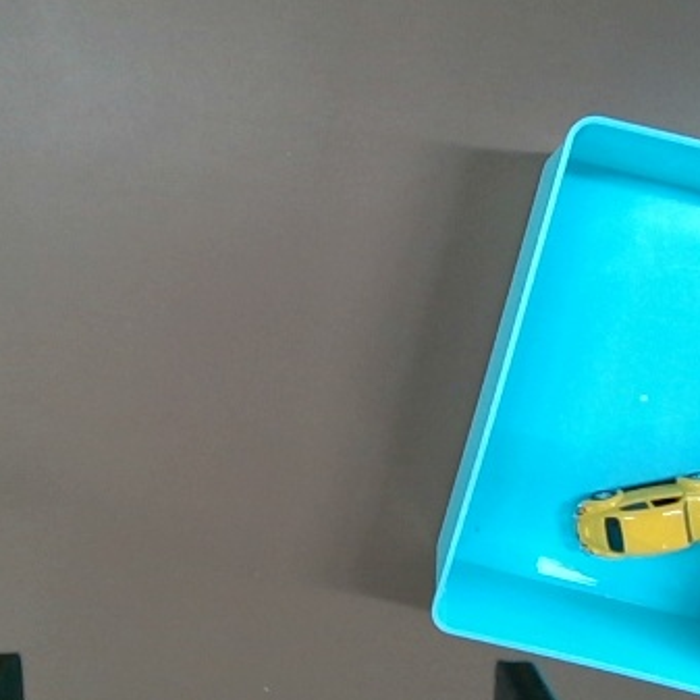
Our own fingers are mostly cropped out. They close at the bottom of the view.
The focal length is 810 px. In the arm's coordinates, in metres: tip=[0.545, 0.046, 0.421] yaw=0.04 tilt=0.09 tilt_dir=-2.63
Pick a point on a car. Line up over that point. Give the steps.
Car: pixel (651, 518)
Spot straight below the gripper: (344, 376)
Offset right in the image ≈ 0.208 m
Offset up in the image ≈ -0.092 m
Image right, in the arm's axes = (cos(yaw), sin(yaw)) = (cos(0.04), sin(0.04)) = (0.999, 0.040)
Image up, in the arm's axes = (-sin(yaw), cos(yaw)) = (-0.040, 0.999)
Move = offset right · image right + offset up · image up = 0.208 · (0.999, 0.040) + (-0.092) · (-0.040, 0.999) = (0.211, -0.084) m
New position = tip + move = (0.545, 0.046) + (0.211, -0.084) = (0.756, -0.038) m
Distance to move = √(0.211² + (-0.084)²) = 0.227 m
Lined up before moving (within 0.02 m)? 0.227 ≥ 0.02, so no
